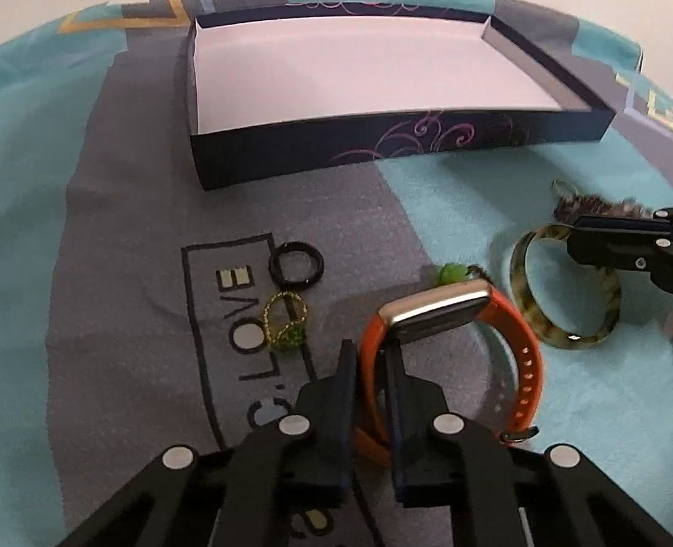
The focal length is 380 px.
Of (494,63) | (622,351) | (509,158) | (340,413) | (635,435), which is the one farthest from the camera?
(494,63)

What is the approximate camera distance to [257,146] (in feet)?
0.53

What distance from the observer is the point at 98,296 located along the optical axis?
13.6 cm

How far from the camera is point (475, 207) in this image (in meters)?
0.18

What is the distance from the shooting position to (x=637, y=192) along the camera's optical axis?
20.7cm

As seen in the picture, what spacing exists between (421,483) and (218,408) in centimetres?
7.9

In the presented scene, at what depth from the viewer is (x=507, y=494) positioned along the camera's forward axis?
0.167 feet

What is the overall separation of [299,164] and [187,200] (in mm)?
57

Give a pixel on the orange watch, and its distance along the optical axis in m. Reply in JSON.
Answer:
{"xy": [518, 348], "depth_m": 0.127}

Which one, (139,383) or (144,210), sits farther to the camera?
(144,210)

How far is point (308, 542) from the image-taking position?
9.5 cm

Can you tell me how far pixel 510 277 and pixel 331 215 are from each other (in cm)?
8.5

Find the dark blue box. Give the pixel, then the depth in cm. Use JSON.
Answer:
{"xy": [304, 154], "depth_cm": 17.5}

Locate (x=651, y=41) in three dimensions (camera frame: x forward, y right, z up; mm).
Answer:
(428, 599, 444)

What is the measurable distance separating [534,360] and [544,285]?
50mm

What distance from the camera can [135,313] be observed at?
13.4 cm

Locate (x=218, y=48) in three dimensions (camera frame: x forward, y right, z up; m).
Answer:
(0.256, -0.100, 0.179)

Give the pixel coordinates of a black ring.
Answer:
[296,264]

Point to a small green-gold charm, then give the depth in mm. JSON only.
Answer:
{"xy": [286, 323], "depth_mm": 138}

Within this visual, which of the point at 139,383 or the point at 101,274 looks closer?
the point at 139,383

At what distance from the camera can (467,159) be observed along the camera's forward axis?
0.20 m
